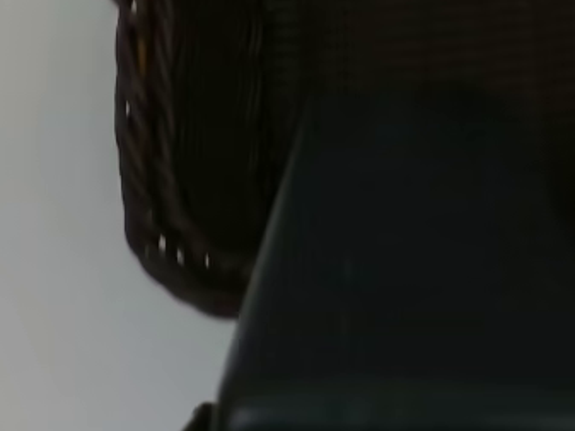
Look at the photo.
> Taking 19 centimetres as the threshold, is the spot at 198,108 beyond it from the camera?
Yep
> Now determine: the spot at 130,186 or the spot at 249,84, which is farther from the camera? Use a full sentence.
Ranking the spot at 130,186 and the spot at 249,84 by depth, the farther comes out as the spot at 249,84.
> Would you say the spot at 70,414 lies more than 70 centimetres from where the camera is?
Nope
> What's the z-distance of the spot at 348,62 from the camera (cm)? Use a full sentence.
The spot at 348,62 lies at roughly 37.5 centimetres from the camera.
> What distance is the spot at 393,362 from the camera at (cm)? Use a full sentence.
Along the camera's viewing axis, the spot at 393,362 is 7.9 centimetres out.
